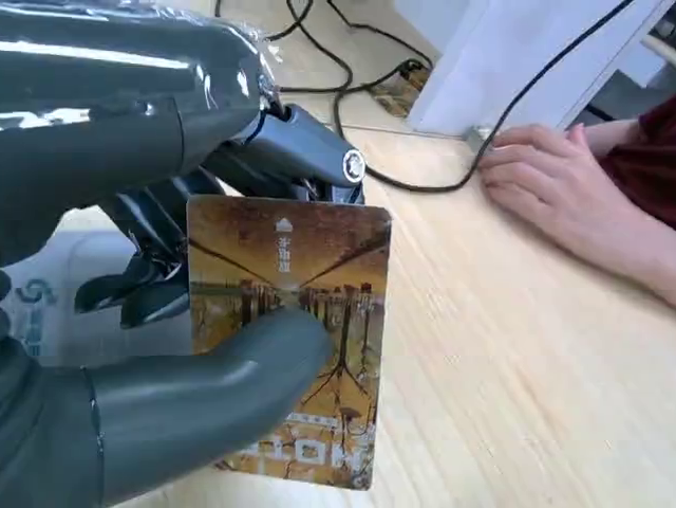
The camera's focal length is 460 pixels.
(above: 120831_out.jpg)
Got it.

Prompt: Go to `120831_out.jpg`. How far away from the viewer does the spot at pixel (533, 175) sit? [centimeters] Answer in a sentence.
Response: I'd estimate 45.0 centimeters.

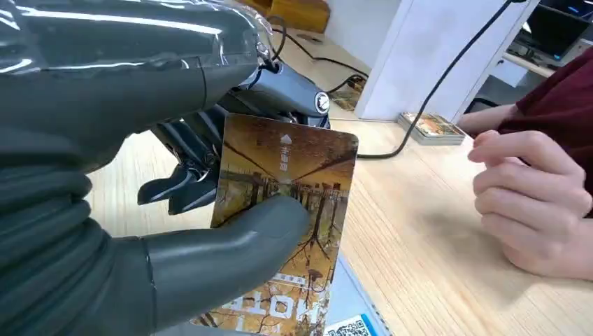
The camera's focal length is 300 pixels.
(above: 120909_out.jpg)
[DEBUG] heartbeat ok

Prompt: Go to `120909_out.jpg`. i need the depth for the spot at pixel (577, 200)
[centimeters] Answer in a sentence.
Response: Its depth is about 25.5 centimeters.

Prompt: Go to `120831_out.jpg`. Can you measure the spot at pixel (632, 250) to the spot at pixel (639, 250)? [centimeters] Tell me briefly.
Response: About 0.6 centimeters apart.

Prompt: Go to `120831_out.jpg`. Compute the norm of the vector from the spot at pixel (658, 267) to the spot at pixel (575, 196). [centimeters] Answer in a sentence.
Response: That's roughly 10.6 centimeters.

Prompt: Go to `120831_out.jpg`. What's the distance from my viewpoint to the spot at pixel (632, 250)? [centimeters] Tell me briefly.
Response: Maybe 45.0 centimeters.

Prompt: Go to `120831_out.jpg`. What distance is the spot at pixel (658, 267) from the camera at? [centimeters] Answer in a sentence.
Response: It's 45.1 centimeters away.

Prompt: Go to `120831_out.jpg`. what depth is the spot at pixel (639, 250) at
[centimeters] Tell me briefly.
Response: 45.0 centimeters, roughly.

